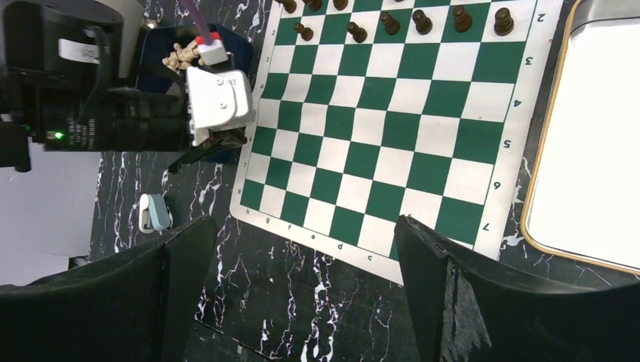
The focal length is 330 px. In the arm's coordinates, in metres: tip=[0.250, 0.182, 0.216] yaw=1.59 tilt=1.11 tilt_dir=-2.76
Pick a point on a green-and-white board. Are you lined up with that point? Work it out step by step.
Green-and-white board: at (387, 133)
Going straight down, the gripper lands at: (428, 222)
Gap right in the image ≈ -0.038 m
Gap up in the image ≈ 0.093 m
Image right, in the arm's axes = (cos(yaw), sin(yaw)) = (cos(1.59), sin(1.59)) = (-0.019, 1.000)
Image up, in the arm's axes = (-sin(yaw), cos(yaw)) = (-1.000, -0.019)
Move = gap right × image right + gap up × image up = -0.038 × (-0.019, 1.000) + 0.093 × (-1.000, -0.019) = (-0.092, -0.040) m
New position = tip + move = (0.250, 0.182) + (-0.092, -0.040) = (0.158, 0.142) m
Distance to move = √((-0.092)² + (-0.040)²) = 0.100 m
Lined up (within 0.02 m)? 0.100 ≥ 0.02, so no
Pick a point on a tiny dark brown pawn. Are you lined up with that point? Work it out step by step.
Tiny dark brown pawn: at (463, 20)
Going straight down, the gripper lands at: (428, 222)
Gap right in the image ≈ 0.044 m
Gap up in the image ≈ 0.185 m
Image right, in the arm's axes = (cos(yaw), sin(yaw)) = (cos(1.59), sin(1.59)) = (-0.019, 1.000)
Image up, in the arm's axes = (-sin(yaw), cos(yaw)) = (-1.000, -0.019)
Move = gap right × image right + gap up × image up = 0.044 × (-0.019, 1.000) + 0.185 × (-1.000, -0.019) = (-0.186, 0.040) m
New position = tip + move = (0.250, 0.182) + (-0.186, 0.040) = (0.064, 0.222) m
Distance to move = √((-0.186)² + 0.040²) = 0.190 m
Lined up (within 0.02 m)? 0.190 ≥ 0.02, so no
